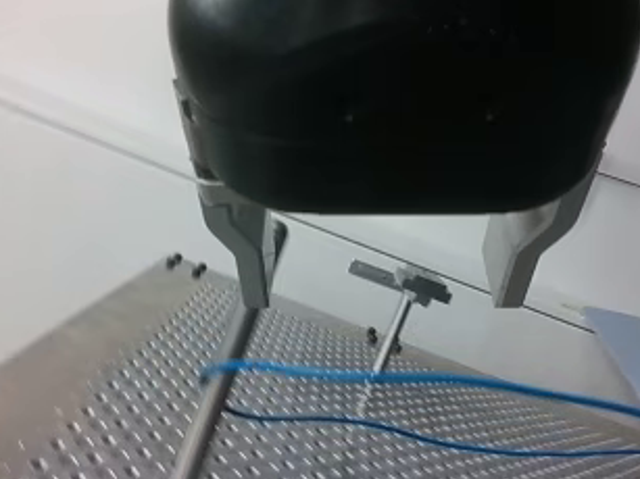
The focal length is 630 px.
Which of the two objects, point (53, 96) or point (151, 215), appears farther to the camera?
point (53, 96)

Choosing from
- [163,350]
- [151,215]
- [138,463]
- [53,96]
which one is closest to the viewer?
[138,463]

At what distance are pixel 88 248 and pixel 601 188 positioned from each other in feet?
3.529

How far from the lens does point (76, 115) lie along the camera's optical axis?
1248 mm

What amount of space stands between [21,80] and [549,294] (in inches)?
47.14

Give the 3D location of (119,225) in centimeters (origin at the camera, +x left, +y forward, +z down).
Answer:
(37.8, 121.0, -2.5)

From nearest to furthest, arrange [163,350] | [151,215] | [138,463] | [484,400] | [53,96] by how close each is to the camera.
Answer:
[138,463] < [163,350] < [484,400] < [151,215] < [53,96]

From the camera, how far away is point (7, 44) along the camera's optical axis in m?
1.319

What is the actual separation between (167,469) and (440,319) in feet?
3.029

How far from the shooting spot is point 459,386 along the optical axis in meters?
0.667

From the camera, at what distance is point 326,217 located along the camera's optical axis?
1261 mm

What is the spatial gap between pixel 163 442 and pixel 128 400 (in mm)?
45

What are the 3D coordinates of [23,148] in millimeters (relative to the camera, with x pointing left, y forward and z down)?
(546, 1195, -167)

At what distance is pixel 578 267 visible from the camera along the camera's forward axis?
139.9 cm

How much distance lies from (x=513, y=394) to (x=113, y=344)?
458mm

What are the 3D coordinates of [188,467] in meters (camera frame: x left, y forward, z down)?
(0.055, 0.267, 0.097)

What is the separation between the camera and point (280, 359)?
55.5 cm

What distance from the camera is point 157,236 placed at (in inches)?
47.67

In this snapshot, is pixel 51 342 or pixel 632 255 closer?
pixel 51 342

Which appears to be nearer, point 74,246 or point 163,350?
point 163,350

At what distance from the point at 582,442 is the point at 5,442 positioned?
53.9cm

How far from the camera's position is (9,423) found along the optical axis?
330 millimetres

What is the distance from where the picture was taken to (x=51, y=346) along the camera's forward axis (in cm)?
42.6
